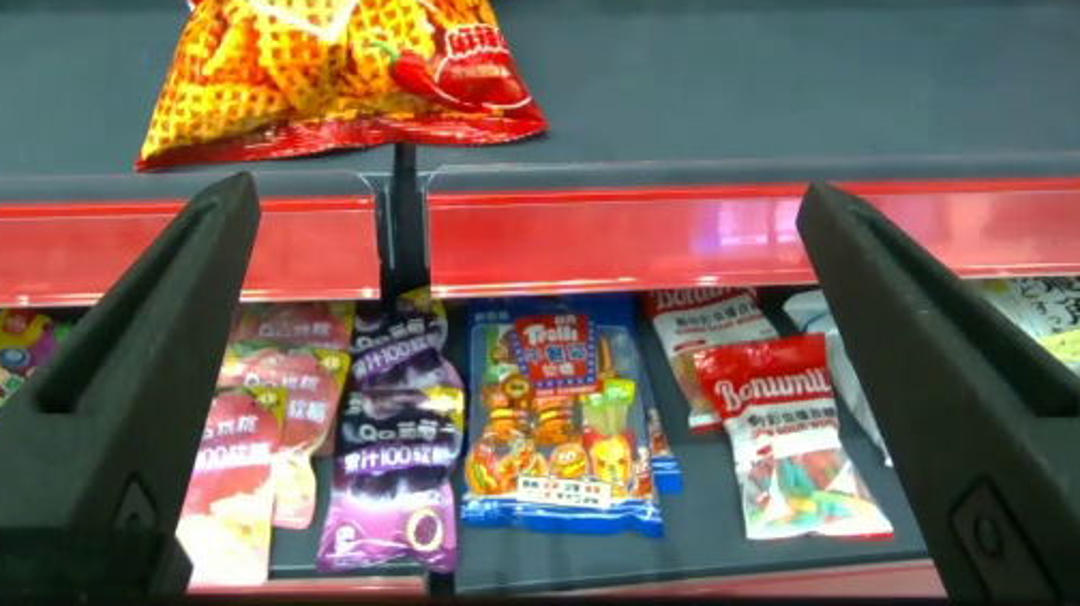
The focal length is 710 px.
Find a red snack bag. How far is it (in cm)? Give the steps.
Pixel: (766, 377)
Opposite edges: (761, 342), (819, 533)
Apparent size = √((819 − 761)² + (533 − 342)²) = 200 px
Physical size ≈ 16.9 cm
Depth = focal length × physical size ÷ apparent size = 710 × 16.9 ÷ 200 = 60.0 cm
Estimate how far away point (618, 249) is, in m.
0.268
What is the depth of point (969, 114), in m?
0.302
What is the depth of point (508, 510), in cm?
57.3
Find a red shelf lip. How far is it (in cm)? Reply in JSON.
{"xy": [590, 240], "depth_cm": 26.6}
